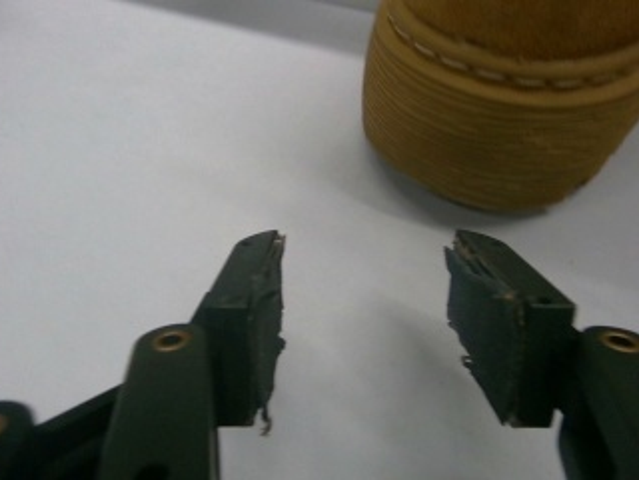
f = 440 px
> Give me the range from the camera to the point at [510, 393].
0.070m, roughly.
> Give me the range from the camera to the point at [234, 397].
0.071m, roughly.
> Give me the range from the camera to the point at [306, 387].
0.120m, roughly.
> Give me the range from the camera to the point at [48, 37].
0.237m, roughly.
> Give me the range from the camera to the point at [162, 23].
0.231m, roughly.
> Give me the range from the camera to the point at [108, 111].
0.195m, roughly.
